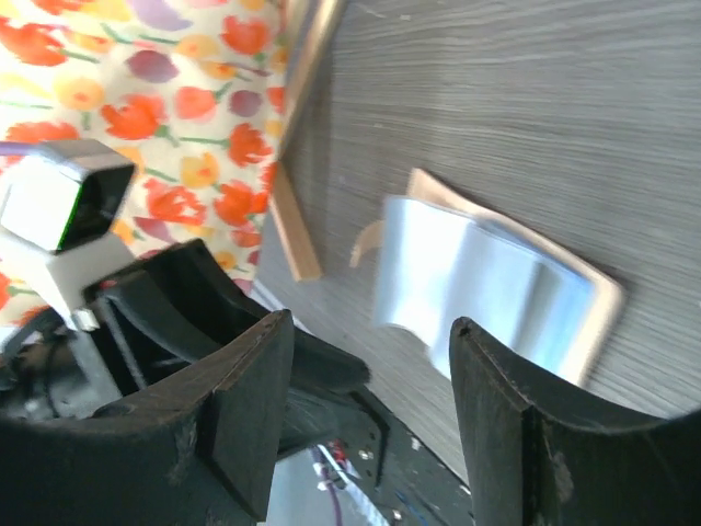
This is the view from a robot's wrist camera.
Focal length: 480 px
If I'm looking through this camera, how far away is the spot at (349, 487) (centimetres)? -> The spot at (349, 487) sits about 45.5 centimetres away.
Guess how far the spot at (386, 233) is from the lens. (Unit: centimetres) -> Somewhere near 32.5 centimetres.
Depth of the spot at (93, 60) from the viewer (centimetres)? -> Close to 30.0 centimetres.
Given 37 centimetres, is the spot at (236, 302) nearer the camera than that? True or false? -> True
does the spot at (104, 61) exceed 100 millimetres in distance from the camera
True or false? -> True
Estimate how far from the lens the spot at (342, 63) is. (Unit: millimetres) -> The camera is 370 millimetres from the spot at (342, 63).
